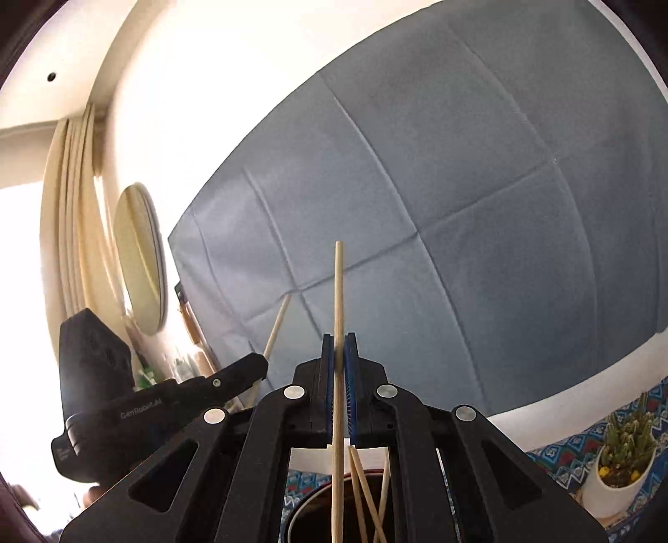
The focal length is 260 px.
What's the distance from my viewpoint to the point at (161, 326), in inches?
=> 29.9 inches
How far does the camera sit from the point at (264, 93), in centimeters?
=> 37.1 centimeters
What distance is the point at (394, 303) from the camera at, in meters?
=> 0.344 meters
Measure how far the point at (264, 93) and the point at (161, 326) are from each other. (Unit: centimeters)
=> 80.7 centimeters
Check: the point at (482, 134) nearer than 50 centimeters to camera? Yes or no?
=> Yes
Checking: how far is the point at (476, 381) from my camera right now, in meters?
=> 0.307 meters
